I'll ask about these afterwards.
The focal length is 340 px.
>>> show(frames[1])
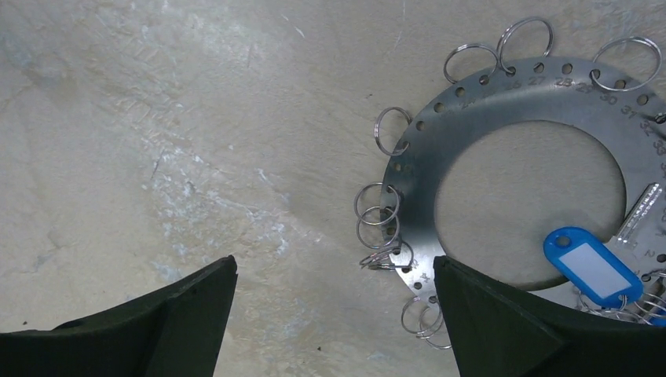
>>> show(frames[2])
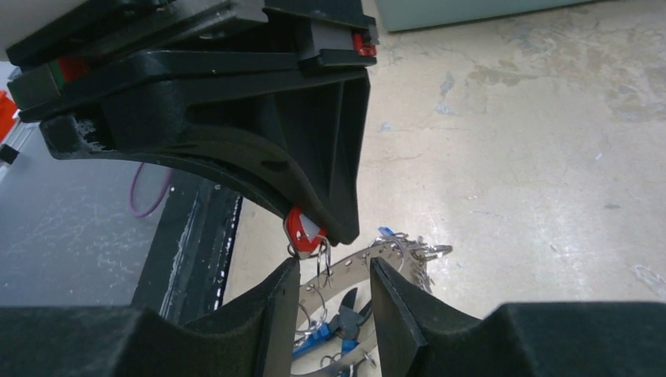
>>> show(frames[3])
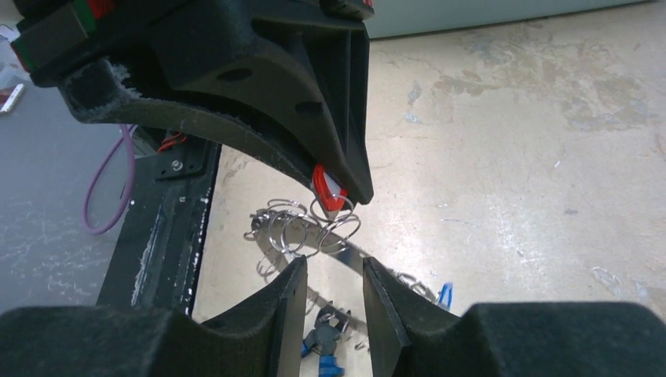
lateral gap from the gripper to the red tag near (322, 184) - Left 0.2 inches.
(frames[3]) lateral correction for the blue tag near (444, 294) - Right.
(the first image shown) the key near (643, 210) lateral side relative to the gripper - Right.
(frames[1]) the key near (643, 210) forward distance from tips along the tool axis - 0.8 inches.
